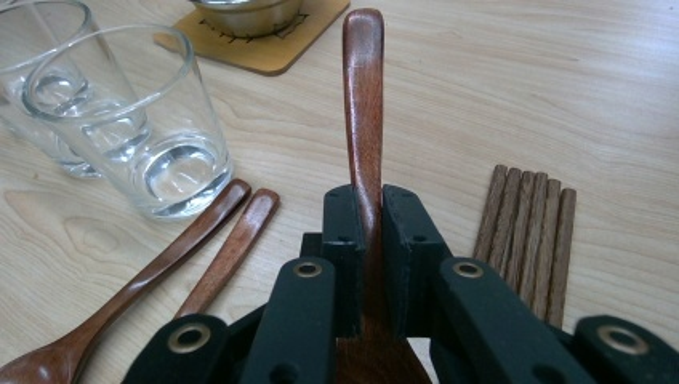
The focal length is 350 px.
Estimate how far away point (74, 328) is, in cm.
17.3
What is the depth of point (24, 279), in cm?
19.0
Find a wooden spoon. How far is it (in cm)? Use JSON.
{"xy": [53, 364], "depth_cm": 15.2}
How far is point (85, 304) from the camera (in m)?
0.18
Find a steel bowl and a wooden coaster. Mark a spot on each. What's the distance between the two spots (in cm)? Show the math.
Steel bowl: at (244, 18), depth ≈ 28.7 cm
Wooden coaster: at (265, 55), depth ≈ 29.5 cm
Offset across the image ≈ 3.2 cm
Depth offset = 29.5 - 28.7 = 0.8 cm
Total distance = √(offset across the image² + depth offset²) = √(3.2² + 0.8²) = 3.3 cm
